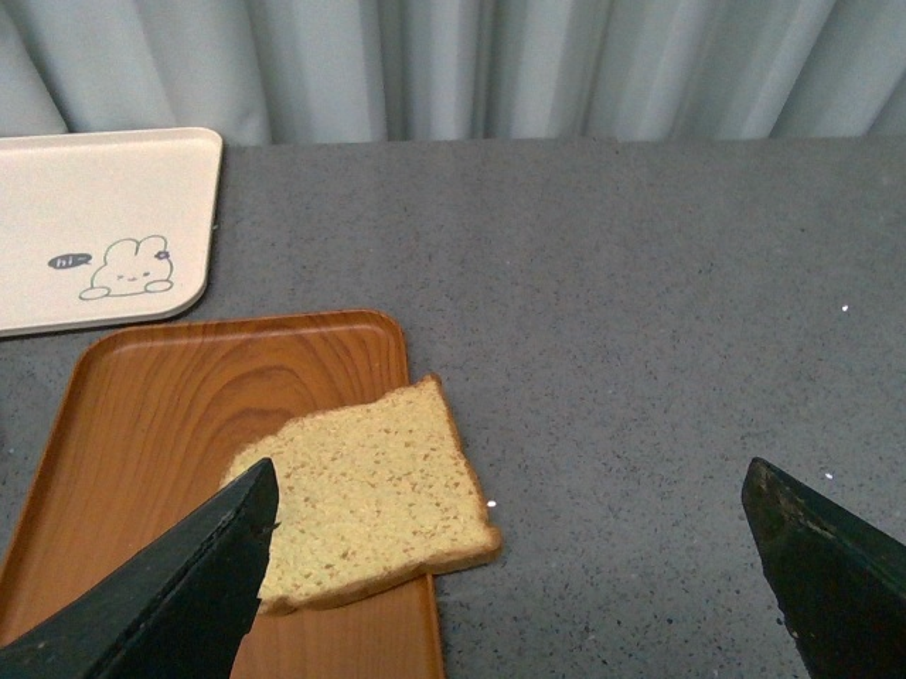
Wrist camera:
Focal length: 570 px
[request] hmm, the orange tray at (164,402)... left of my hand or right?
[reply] left
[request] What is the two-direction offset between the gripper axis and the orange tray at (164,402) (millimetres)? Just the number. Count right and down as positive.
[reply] (-197, 145)
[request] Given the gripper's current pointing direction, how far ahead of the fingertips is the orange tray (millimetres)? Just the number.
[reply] 221
